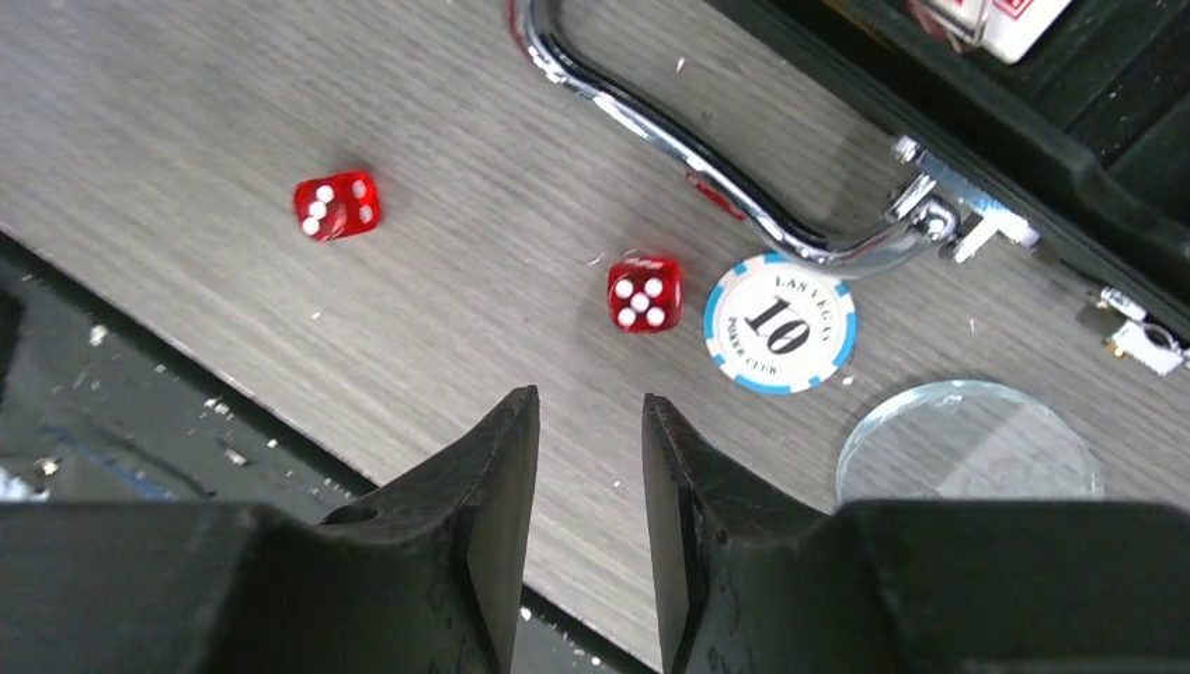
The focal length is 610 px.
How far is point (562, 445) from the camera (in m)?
0.198
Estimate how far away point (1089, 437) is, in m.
0.156
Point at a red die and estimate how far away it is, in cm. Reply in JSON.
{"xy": [642, 277], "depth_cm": 15.6}
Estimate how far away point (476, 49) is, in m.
0.164
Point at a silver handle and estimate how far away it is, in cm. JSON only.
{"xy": [919, 221], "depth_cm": 12.4}
